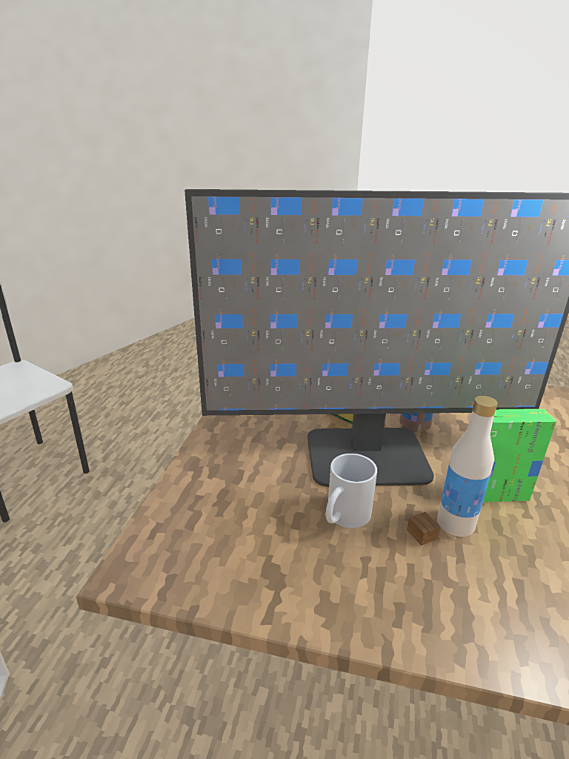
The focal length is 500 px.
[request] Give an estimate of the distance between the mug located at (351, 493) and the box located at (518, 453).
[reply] Best guess: 28 centimetres.
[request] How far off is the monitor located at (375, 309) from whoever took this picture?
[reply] 80 centimetres, roughly.
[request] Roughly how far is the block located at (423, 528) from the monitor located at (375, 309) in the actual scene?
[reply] roughly 35 centimetres
